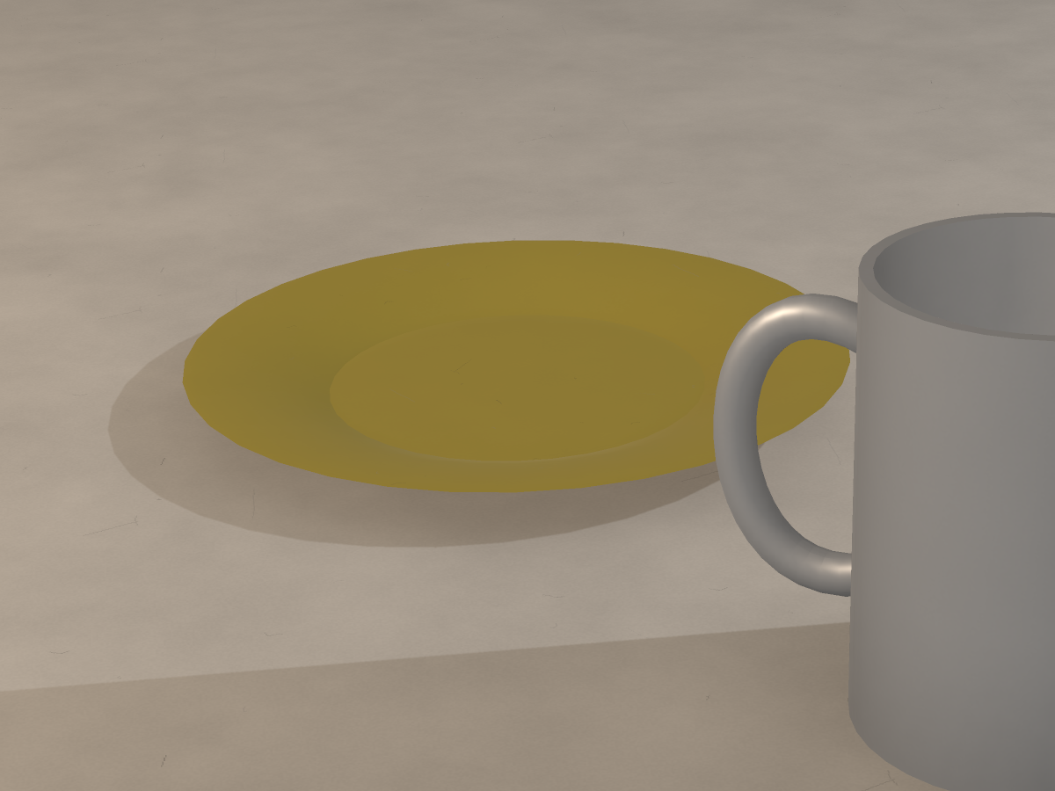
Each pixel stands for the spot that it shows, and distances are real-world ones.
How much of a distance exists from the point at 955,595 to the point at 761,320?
0.078 m

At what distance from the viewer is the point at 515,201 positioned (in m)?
0.868

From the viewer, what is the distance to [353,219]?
856mm

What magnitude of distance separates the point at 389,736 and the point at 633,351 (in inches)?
8.75

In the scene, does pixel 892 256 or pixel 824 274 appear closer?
pixel 892 256

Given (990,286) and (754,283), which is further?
(754,283)

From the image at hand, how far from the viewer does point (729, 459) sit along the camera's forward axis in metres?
0.535

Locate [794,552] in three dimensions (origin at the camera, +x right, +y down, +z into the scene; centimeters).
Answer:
(6.1, 3.6, 53.8)

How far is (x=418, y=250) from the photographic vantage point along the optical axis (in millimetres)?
779

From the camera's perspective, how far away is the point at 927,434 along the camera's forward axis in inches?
18.59

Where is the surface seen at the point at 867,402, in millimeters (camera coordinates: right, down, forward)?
(70, 2, 489)

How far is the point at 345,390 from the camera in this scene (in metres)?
0.698

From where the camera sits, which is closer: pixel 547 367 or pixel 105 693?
pixel 105 693

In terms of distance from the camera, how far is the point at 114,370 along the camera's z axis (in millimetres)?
730

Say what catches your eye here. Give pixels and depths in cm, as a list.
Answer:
- plate (498, 366): 71.2 cm

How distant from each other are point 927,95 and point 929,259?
0.478m

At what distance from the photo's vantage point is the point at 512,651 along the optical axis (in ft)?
1.835

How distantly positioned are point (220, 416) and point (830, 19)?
0.526 metres
